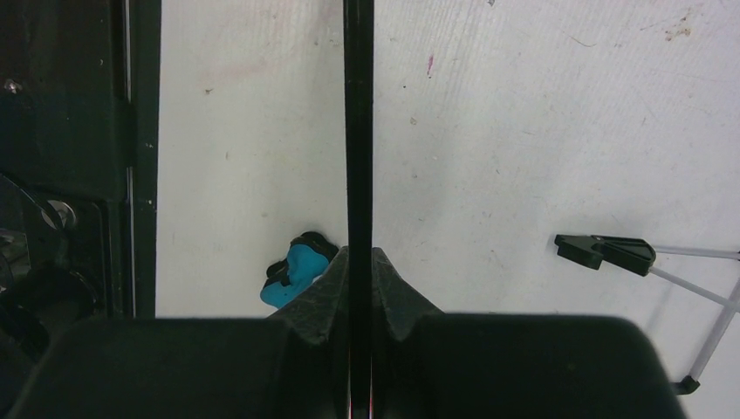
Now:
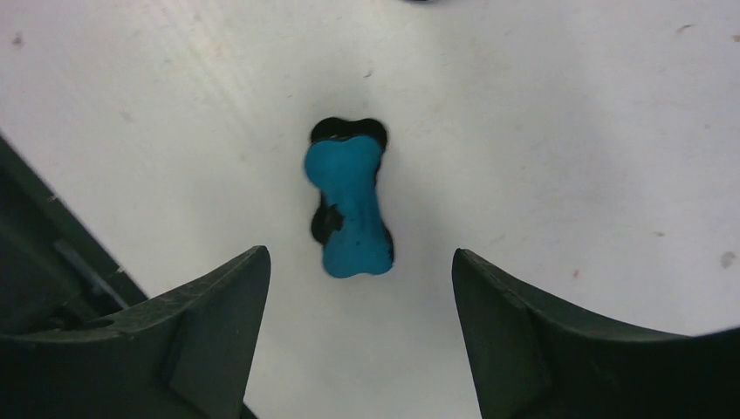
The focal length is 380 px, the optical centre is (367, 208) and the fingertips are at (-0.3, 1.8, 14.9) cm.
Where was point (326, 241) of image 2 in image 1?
[272, 282]
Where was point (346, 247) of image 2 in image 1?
[279, 292]
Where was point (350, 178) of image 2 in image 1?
[305, 267]
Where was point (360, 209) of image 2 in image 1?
[299, 282]
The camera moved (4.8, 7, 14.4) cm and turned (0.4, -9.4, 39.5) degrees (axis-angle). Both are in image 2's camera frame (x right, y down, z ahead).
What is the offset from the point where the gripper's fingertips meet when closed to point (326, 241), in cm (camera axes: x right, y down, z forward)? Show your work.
In image 1: (272, 282)
Lens distortion: small
Without the rotation = (272, 282) rotated by (-0.4, 9.4, -39.5) degrees = (399, 306)
Shift in x = 399 - 326 = 73 px
Pixels from centre = 399 - 367 = 32 px
Depth = (focal length × move right - pixels from centre × move ahead) / shift = (380 × 4.8 - 32 × 14.4) / 73 = (1824 - 460.8) / 73 = 1363.2 / 73 = 18.7 cm
Right of the camera = (x - centre x) × depth / focal length = (326 - 367) × 18.7 / 380 = -2.0 cm
Down from the camera = (y - centre y) × depth / focal length = (241 - 208) × 18.7 / 380 = 1.6 cm
Offset = (right, down, depth) - fingertips = (-2.0, 1.6, 18.7) - (-0.3, 1.8, 14.9) = (-1.7, -0.2, 3.8) cm
Between the fingers? no
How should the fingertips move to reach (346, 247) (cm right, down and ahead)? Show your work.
In image 1: (279, 292)
Lens distortion: small
Without the rotation = (279, 292) rotated by (-0.4, 9.4, -39.5) degrees = (411, 310)
Shift in x = 411 - 346 = 65 px
Pixels from centre = 411 - 367 = 44 px
Depth = (focal length × move right - pixels from centre × move ahead) / shift = (380 × 4.8 - 44 × 14.4) / 65 = (1824 - 633.6) / 65 = 1190.4 / 65 = 18.3 cm
Right of the camera = (x - centre x) × depth / focal length = (346 - 367) × 18.3 / 380 = -1.0 cm
Down from the camera = (y - centre y) × depth / focal length = (247 - 208) × 18.3 / 380 = 1.9 cm
Offset = (right, down, depth) - fingertips = (-1.0, 1.9, 18.3) - (-0.3, 1.8, 14.9) = (-0.7, 0.1, 3.4) cm
Between the fingers? no
